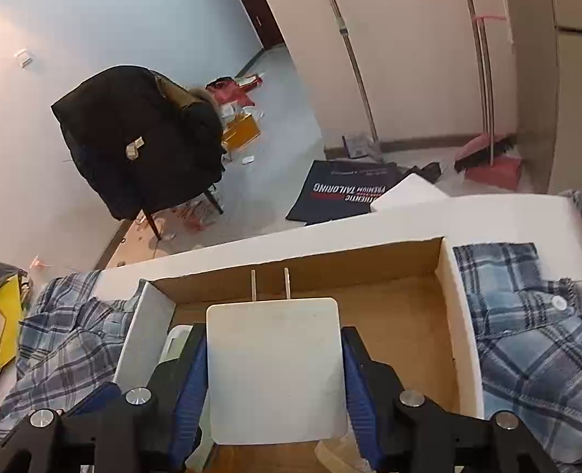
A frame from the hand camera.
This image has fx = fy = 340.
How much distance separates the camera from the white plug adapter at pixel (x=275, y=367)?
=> 4.1 inches.
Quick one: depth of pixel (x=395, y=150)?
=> 58.7 inches.
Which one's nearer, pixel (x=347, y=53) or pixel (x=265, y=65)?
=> Pixel (x=347, y=53).
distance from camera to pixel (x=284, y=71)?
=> 116.0 inches.
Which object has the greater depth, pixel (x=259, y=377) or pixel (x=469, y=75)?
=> Pixel (x=469, y=75).
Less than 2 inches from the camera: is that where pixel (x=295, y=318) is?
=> No.
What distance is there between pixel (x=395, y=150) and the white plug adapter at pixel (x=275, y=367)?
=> 60.6 inches.
